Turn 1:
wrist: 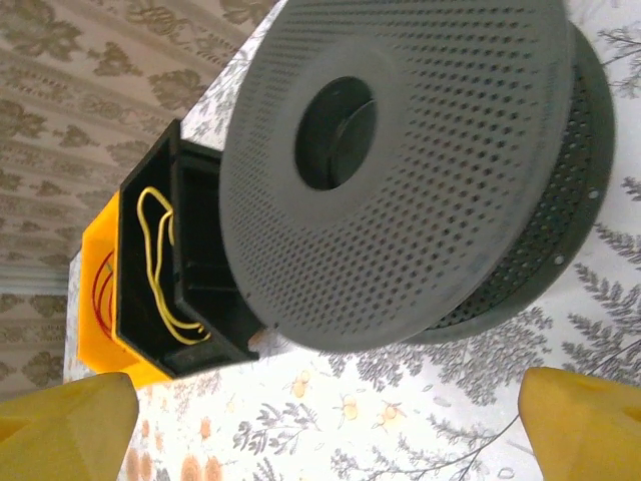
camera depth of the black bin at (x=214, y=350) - 28.4 cm
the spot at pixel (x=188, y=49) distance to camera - 39.0 cm
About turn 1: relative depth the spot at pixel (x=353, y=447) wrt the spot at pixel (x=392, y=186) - 7.9 cm
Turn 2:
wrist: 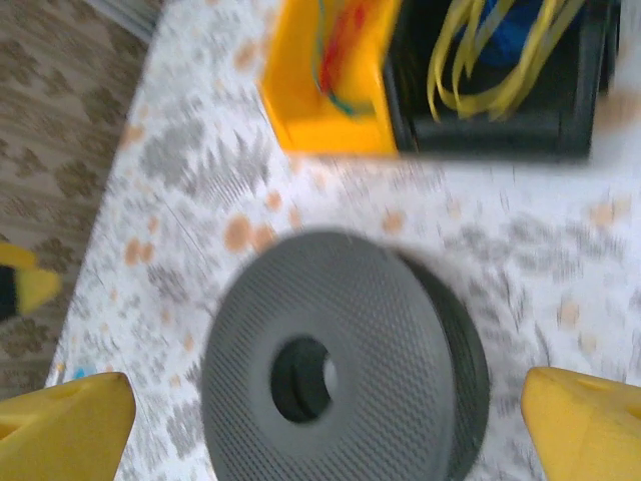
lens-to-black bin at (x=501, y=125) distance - 23.4 cm
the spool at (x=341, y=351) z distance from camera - 23.4 cm
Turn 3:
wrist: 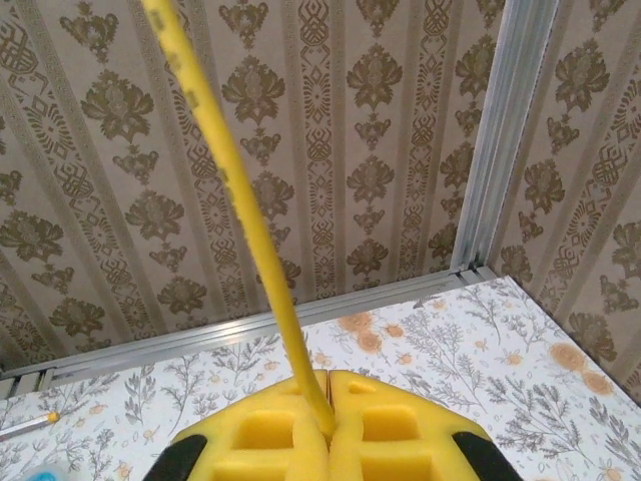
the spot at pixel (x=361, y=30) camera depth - 42.3 cm
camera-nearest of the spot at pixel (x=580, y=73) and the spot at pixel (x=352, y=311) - the spot at pixel (x=580, y=73)
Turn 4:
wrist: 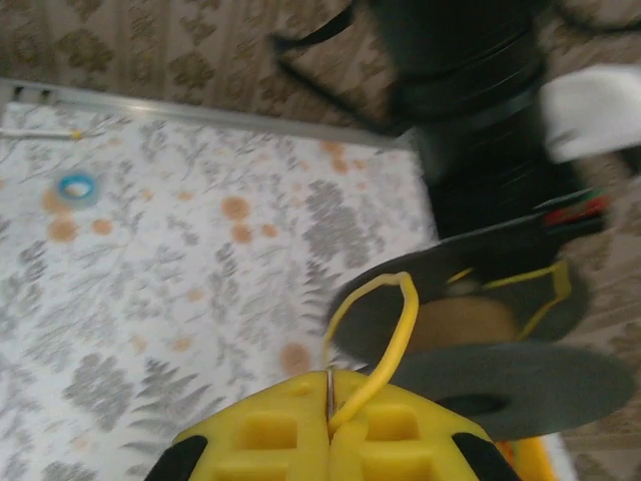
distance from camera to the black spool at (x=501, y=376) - 22.0 cm
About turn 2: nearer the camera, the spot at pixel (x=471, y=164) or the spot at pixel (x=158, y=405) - the spot at pixel (x=471, y=164)
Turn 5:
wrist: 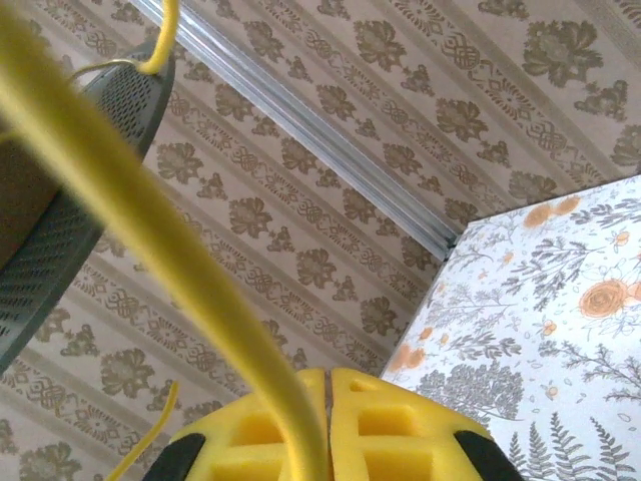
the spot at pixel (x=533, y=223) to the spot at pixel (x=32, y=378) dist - 67.6 cm
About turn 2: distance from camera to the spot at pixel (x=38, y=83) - 62.9 cm
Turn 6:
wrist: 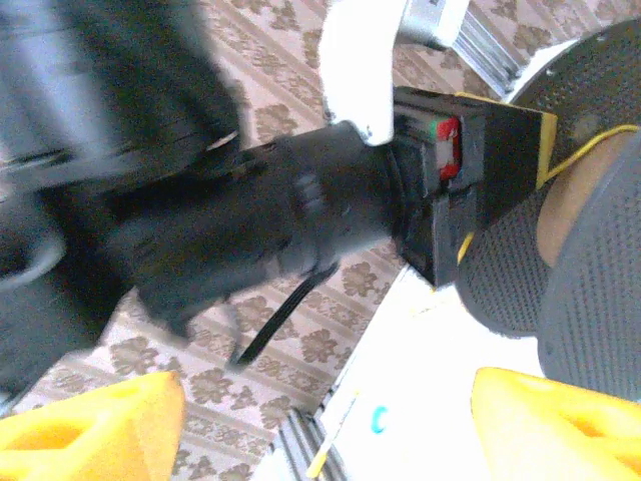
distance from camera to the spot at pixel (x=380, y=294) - 73.4 cm
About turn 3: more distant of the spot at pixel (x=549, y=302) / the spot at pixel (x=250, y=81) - the spot at pixel (x=549, y=302)
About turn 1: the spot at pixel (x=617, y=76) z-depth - 16.0 cm
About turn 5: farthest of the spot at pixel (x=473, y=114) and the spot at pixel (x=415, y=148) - the spot at pixel (x=415, y=148)
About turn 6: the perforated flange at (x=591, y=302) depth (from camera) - 16.0 cm
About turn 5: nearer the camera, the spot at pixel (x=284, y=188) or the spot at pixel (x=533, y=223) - the spot at pixel (x=533, y=223)
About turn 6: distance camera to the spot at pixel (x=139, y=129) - 11.1 cm
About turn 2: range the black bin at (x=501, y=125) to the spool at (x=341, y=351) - 16.6 cm
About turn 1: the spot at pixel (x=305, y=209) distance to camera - 18.8 cm
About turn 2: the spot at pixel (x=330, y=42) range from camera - 36.7 cm
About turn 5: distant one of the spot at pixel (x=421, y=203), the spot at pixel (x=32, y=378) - the spot at pixel (x=421, y=203)
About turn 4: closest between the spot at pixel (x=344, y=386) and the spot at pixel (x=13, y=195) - the spot at pixel (x=344, y=386)
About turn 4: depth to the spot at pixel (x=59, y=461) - 34.1 cm
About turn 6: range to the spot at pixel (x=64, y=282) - 12.5 cm
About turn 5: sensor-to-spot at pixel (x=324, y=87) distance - 58.2 cm
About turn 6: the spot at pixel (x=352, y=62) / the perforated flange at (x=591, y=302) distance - 13.6 cm
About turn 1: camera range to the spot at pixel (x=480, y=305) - 18.6 cm
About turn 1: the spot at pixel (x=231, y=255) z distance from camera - 23.2 cm
